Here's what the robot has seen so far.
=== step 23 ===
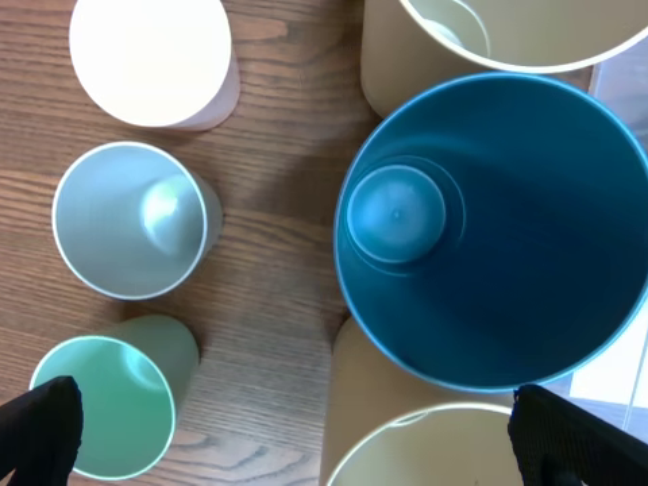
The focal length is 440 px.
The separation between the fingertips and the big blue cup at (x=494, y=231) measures 163 mm.
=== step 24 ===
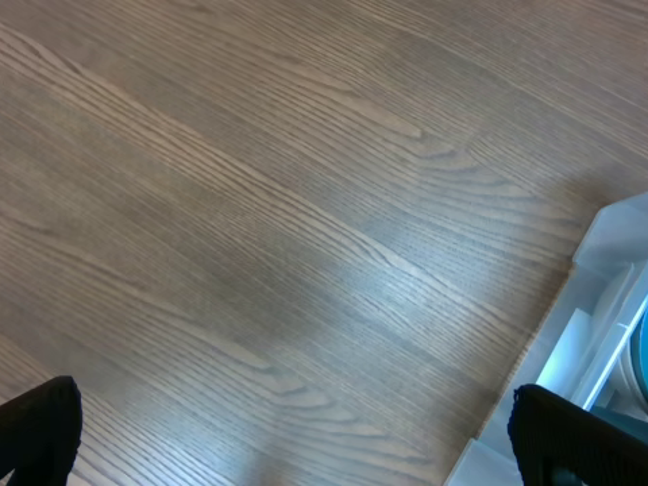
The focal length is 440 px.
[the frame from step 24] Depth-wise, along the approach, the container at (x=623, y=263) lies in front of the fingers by 262 mm.
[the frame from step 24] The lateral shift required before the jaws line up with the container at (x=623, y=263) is 281 mm to the right.
